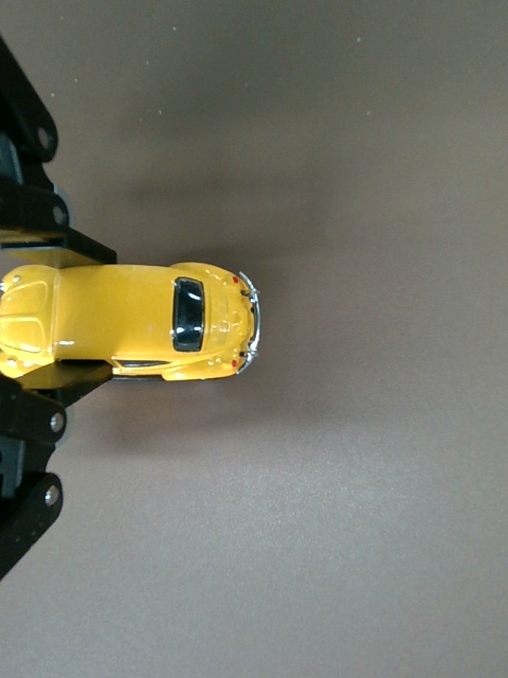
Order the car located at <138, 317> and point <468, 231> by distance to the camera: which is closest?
the car located at <138, 317>
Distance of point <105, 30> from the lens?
197 mm
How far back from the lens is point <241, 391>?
166 mm
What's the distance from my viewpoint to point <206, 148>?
183 mm
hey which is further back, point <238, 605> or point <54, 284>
point <238, 605>
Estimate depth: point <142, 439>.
168 mm
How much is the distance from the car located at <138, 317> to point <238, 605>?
115 mm
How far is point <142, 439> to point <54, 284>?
71 mm
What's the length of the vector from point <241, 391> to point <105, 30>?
186 mm
